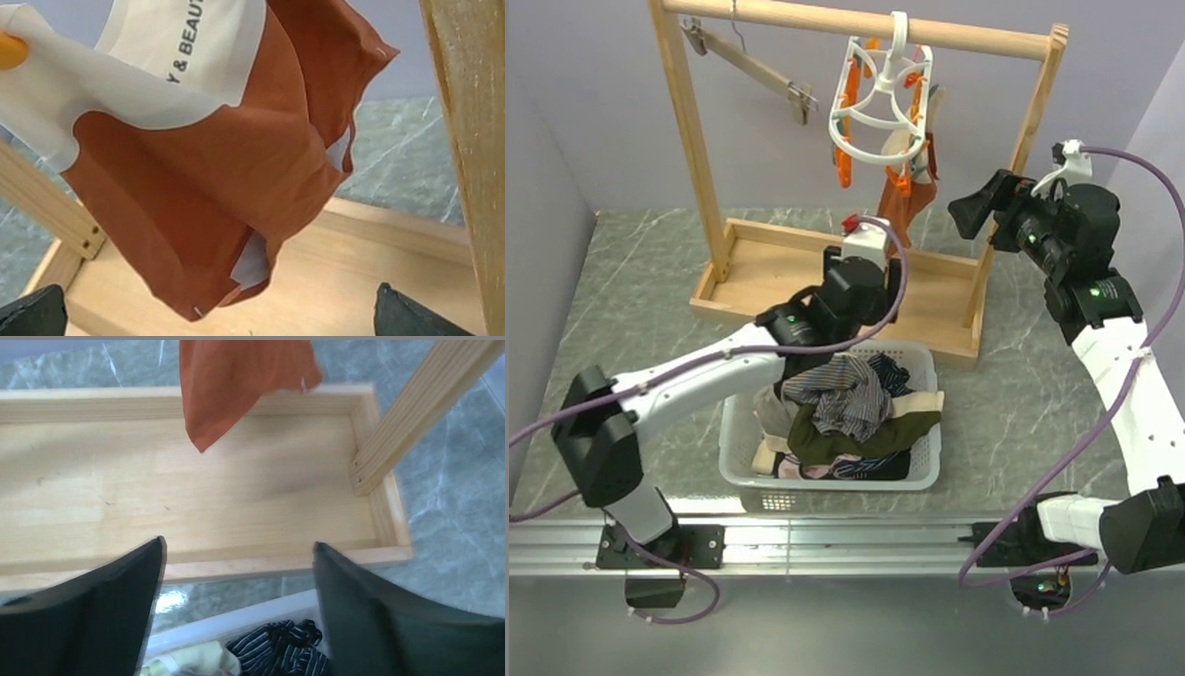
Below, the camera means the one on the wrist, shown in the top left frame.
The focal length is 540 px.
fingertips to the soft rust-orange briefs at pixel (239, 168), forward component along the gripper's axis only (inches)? 4.1 inches.
